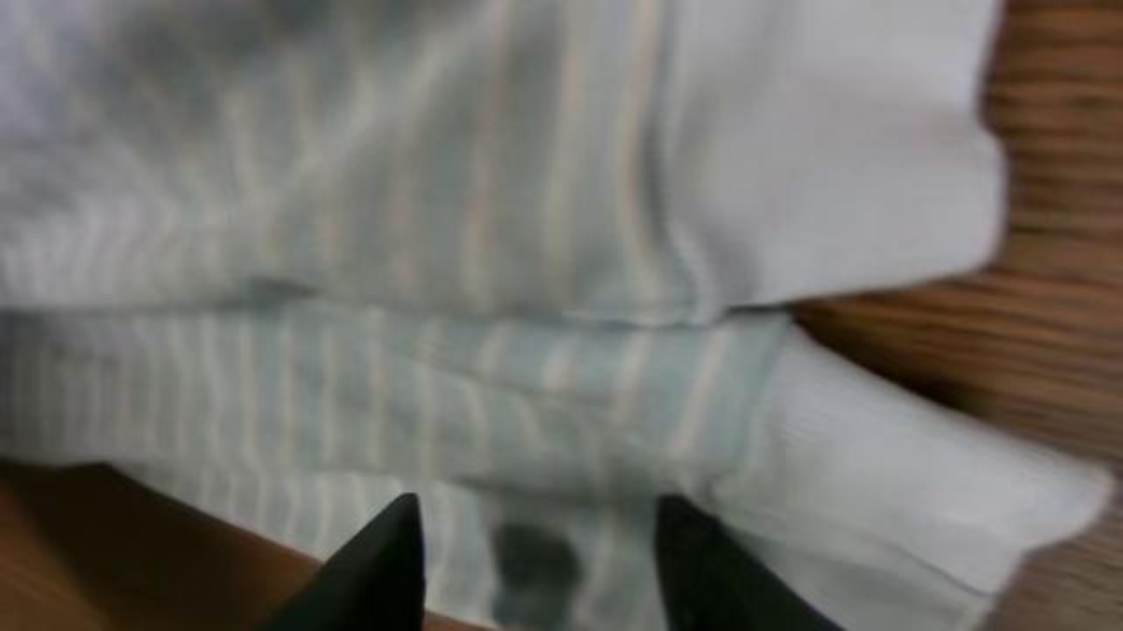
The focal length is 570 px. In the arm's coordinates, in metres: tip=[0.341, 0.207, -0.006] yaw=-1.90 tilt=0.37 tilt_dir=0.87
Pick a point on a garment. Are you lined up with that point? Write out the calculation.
Garment: at (364, 269)
Going straight down, the gripper lands at: (569, 496)
Offset right in the image ~ -0.038 m
Offset up in the image ~ 0.039 m
Image right, in the arm's axes = (cos(yaw), sin(yaw)) = (cos(-1.90), sin(-1.90)) = (-0.323, -0.946)
Image up, in the arm's axes = (-sin(yaw), cos(yaw)) = (0.946, -0.323)
Move = offset right * image right + offset up * image up = -0.038 * (-0.323, -0.946) + 0.039 * (0.946, -0.323) = (0.049, 0.023) m
Target = tip + move = (0.341, 0.207) + (0.049, 0.023) = (0.390, 0.230) m
Length of the move = sqrt(0.049**2 + 0.023**2) = 0.054 m
Lined up (within 0.02 m)? 0.054 >= 0.02, so no
